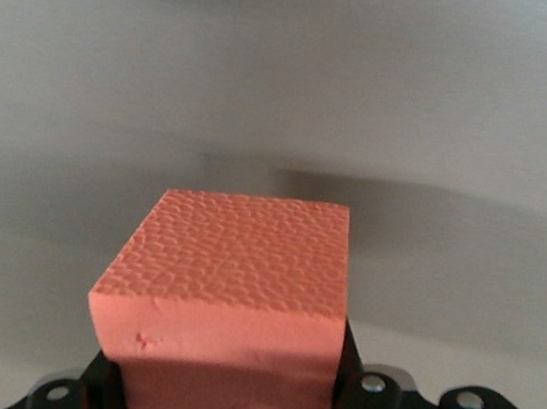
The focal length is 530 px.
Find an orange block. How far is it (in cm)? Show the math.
Pixel: (219, 310)
Edge pixels: (95, 326), (344, 331)
Apparent size = √((344 - 95)² + (331 - 326)²) = 249 px
Physical size ≈ 5.6 cm
Depth = focal length × physical size / apparent size = 530 × 5.6 / 249 = 11.9 cm
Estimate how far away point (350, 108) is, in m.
0.189
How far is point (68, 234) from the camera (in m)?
0.243
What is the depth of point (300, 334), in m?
0.113
